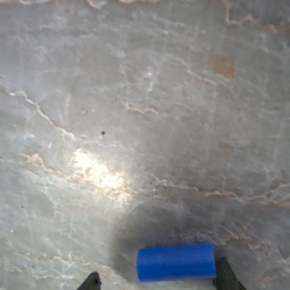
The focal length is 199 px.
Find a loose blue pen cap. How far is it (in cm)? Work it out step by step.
Location: (175, 263)
Endpoints: (136, 266), (214, 261)
Span in pixels = √((214 - 136)² + (266 - 261)²) = 78 px
Real span ≈ 3.4 cm
Distance from the camera = focal length × real span / span in pixels = 199 × 3.4 / 78 = 8.7 cm
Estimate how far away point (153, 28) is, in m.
0.074
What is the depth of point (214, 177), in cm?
8.5
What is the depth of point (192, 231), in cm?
9.2
